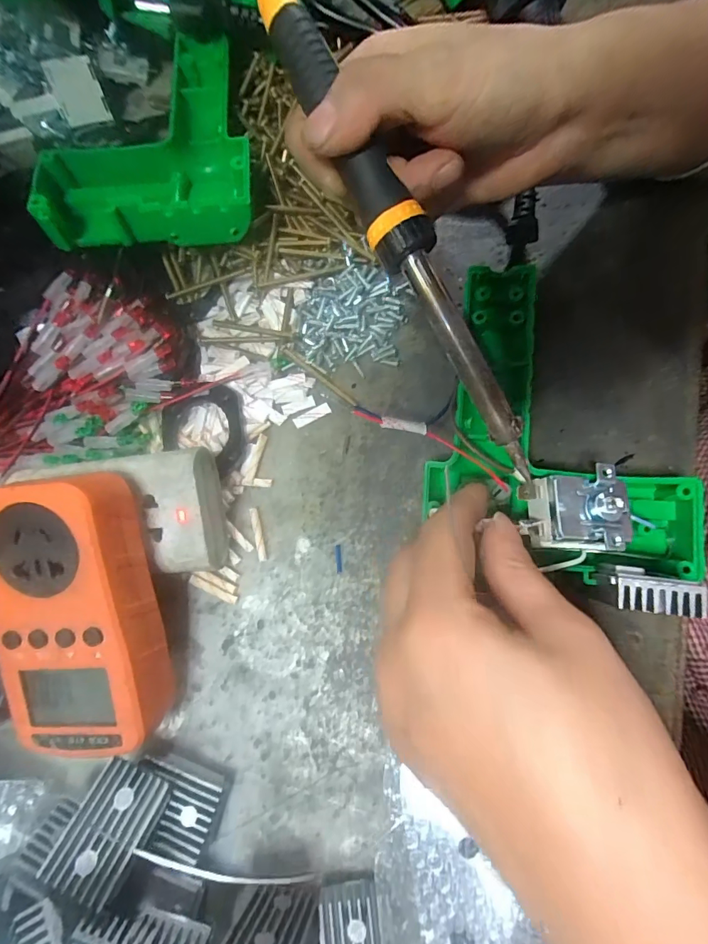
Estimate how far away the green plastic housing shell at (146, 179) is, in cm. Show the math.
Edge pixels: (32, 175), (251, 175)
Physical size ≈ 13.1 cm
Size in the image = 251 − 32 = 219 px
Focal length ≈ 440 px
Depth = focal length × physical size ÷ size in the image = 440 × 13.1 ÷ 219 = 26.3 cm
